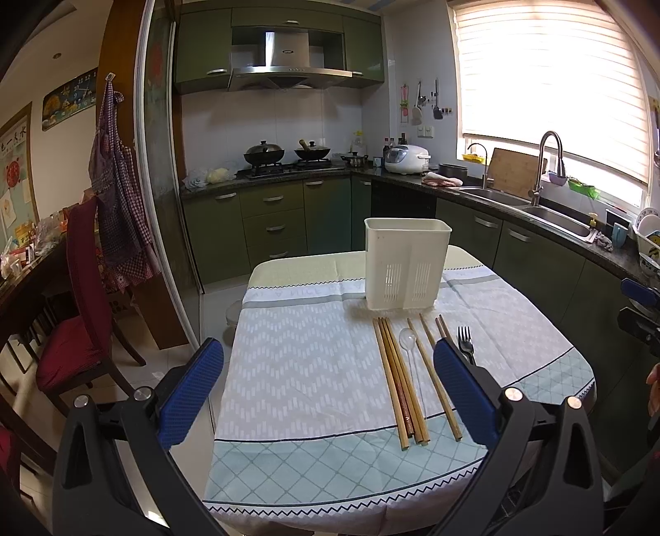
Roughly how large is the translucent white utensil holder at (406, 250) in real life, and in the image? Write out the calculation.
Real size ≈ 16.6 cm
Opposite edges: (408, 218), (408, 308)
Size in pixels = 308 − 218 = 90 px
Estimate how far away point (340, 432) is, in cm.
25.4
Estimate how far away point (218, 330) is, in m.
1.46
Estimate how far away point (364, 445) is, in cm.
23.6
